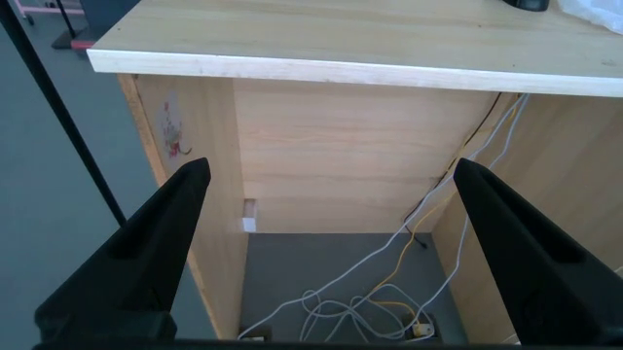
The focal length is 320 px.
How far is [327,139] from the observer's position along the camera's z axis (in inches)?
37.49

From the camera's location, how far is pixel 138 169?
1.541 m

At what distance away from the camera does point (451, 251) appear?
46.82 inches

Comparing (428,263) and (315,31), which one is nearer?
(315,31)

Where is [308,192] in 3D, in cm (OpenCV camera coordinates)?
(-2.1, 4.3, 111.3)

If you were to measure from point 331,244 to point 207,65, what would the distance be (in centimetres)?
108.1

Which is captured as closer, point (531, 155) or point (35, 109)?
point (531, 155)

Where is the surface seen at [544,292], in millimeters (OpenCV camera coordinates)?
(59, 29, 84)

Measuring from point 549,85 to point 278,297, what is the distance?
40.19 inches

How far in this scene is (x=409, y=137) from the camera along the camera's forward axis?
96.8 centimetres

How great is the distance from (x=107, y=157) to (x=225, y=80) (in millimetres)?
1185

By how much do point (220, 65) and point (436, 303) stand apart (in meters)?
1.165

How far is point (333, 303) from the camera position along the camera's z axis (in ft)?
3.665

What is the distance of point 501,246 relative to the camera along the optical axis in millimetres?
104

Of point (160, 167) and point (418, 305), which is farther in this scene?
point (418, 305)

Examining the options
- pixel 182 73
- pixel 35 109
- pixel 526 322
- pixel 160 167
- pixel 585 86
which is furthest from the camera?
pixel 35 109

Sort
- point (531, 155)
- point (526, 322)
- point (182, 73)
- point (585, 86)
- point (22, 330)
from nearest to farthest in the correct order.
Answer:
point (526, 322)
point (182, 73)
point (585, 86)
point (531, 155)
point (22, 330)

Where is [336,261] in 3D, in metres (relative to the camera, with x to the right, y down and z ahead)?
(0.082, 0.301, 1.216)

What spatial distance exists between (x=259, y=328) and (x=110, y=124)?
1365 mm

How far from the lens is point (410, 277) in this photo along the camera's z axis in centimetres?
120.0

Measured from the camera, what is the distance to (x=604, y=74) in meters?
0.276

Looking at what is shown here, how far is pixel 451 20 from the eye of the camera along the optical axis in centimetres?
36.0

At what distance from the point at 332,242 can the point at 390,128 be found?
528 millimetres
